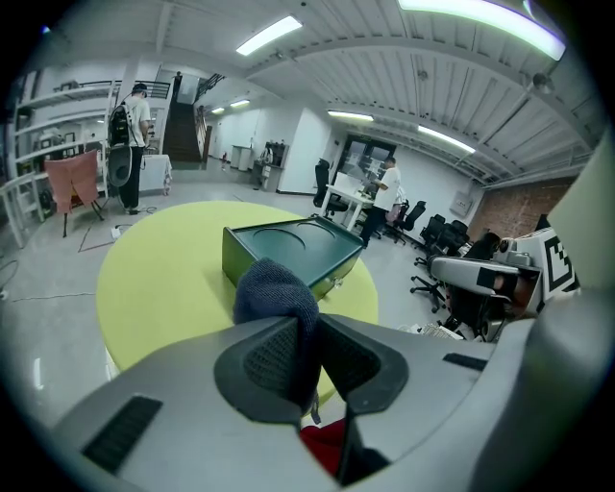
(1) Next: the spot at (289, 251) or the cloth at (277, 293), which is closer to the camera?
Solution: The cloth.
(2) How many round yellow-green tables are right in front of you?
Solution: There is one round yellow-green table.
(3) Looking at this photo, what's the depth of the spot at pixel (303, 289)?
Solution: 10.0 cm.
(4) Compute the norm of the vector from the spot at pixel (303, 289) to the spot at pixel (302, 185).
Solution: 471.2 cm.
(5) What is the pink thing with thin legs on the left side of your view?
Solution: It is a chair.
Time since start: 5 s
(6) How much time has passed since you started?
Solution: 5 seconds
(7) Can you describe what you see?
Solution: I see my gripper holding a dark knitted cloth item over a round yellow-green table with a green box-like object on it, in a large white room with people, shelves and office chairs.
